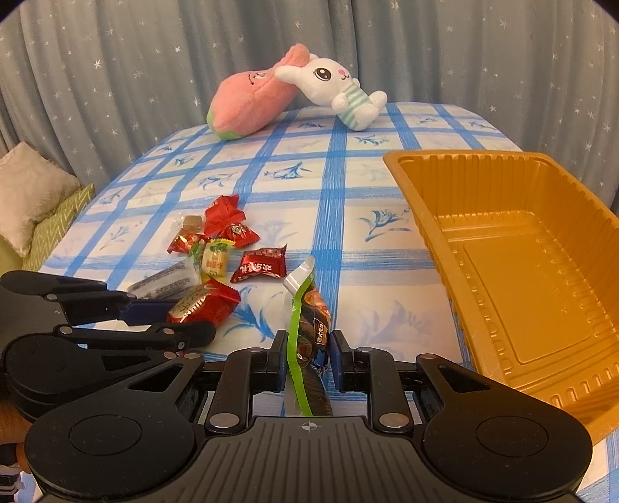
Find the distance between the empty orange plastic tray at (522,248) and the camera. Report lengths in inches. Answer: approximately 8.8 inches
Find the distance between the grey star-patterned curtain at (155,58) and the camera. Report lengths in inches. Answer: approximately 22.3 inches
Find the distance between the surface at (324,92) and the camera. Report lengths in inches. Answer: approximately 15.9 inches
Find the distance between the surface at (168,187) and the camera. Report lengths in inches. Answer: approximately 16.1 inches
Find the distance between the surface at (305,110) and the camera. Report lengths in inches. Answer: approximately 23.9 inches
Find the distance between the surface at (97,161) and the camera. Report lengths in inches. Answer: approximately 33.0 inches
